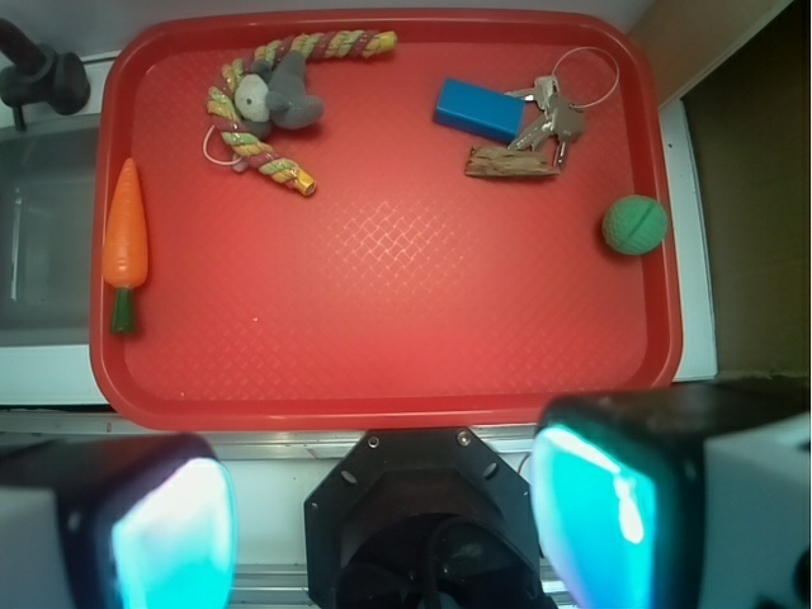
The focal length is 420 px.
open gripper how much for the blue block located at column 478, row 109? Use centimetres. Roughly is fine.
4 cm

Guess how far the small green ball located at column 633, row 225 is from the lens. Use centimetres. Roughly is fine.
29 cm

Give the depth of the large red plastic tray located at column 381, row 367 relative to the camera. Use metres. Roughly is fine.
0.30 m

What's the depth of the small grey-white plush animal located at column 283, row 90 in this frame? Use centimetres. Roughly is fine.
29 cm

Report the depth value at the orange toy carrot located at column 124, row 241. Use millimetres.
275 mm

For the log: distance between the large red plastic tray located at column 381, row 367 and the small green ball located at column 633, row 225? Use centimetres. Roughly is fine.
20 cm

